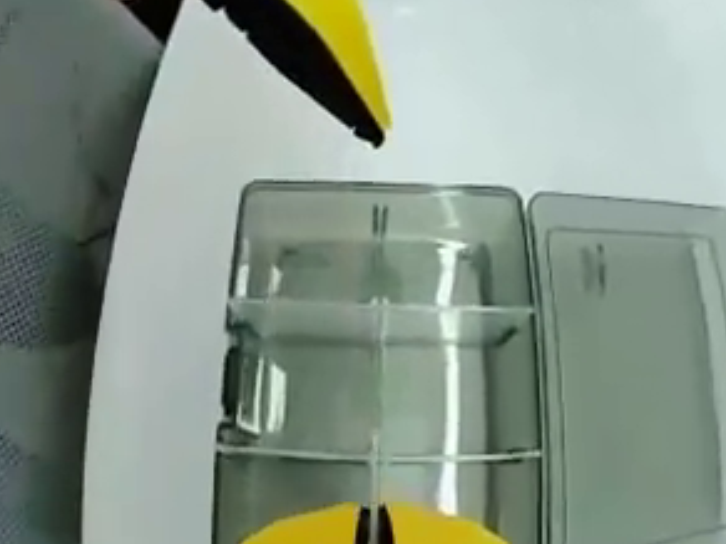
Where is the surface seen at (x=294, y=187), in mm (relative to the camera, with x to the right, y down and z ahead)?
(-28, -35, 213)

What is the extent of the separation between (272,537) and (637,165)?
0.281 metres

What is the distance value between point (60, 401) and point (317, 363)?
0.145 meters

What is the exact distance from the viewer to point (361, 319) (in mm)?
205

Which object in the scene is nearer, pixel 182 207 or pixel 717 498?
pixel 717 498

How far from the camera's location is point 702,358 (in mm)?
214

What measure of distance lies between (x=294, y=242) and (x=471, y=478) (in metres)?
0.137

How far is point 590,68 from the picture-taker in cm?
30.2

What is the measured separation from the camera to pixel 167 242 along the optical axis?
0.255 m

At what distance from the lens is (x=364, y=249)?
9.89 inches

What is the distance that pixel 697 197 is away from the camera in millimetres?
267

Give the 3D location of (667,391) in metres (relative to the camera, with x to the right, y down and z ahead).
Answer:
(0.140, 0.054, 0.208)

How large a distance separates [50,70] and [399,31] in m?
0.214

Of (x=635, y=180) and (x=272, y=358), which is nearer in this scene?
(x=272, y=358)

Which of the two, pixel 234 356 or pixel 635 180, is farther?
pixel 635 180

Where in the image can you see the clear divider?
(381, 413)

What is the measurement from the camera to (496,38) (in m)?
0.310

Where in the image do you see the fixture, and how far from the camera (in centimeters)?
(376, 363), 23.1 centimeters

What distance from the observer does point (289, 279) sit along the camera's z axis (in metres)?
0.246
